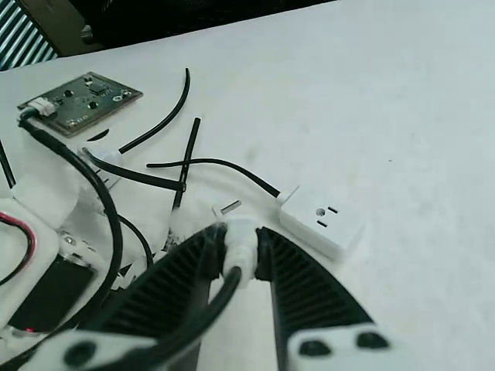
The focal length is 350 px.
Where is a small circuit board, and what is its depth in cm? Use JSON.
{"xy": [81, 101], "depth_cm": 35.8}
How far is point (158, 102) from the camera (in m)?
0.340
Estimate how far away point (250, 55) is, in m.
0.349
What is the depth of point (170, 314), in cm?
8.9
